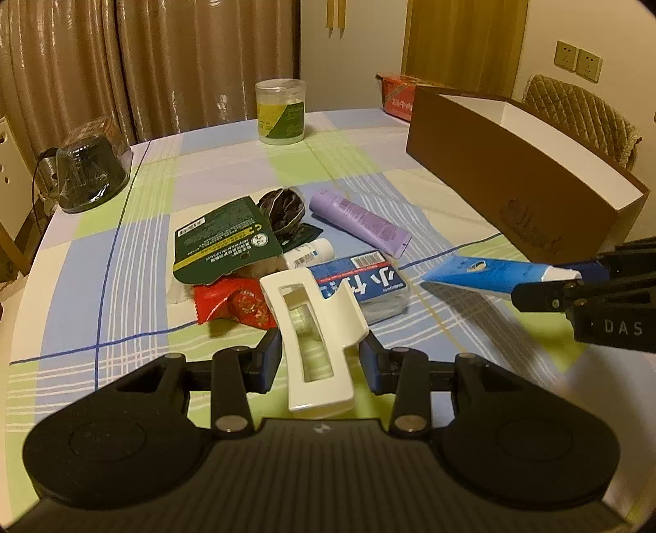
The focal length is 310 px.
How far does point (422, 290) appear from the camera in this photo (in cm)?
26.5

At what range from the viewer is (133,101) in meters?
1.036

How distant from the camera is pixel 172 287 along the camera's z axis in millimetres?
257

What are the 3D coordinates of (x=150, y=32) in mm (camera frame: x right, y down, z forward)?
(-750, -1005, 892)

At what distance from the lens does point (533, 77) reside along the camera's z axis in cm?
65.9

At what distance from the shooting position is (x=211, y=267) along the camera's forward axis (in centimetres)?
23.1

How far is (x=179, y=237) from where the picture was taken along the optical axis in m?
0.280

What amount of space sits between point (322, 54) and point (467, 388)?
4.118ft

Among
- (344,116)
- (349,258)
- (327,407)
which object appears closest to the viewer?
(327,407)

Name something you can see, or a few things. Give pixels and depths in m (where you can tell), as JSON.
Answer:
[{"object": "blue-labelled clear case", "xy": [361, 285]}, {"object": "dark bowl-shaped pack", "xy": [88, 168], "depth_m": 0.320}, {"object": "green label", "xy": [281, 111], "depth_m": 0.435}, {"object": "red box", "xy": [396, 96], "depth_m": 0.559}, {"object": "table", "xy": [144, 230], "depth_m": 0.314}]

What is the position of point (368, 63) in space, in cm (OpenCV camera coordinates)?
(13.8, -58.9, 76.4)

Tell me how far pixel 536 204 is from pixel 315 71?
3.794ft

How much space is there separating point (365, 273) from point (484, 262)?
0.316ft

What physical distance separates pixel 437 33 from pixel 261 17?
87.3cm

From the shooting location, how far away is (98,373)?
7.38 inches

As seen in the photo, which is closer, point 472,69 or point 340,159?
point 340,159

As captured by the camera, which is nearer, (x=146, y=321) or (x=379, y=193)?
(x=146, y=321)

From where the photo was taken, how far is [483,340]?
0.738 feet
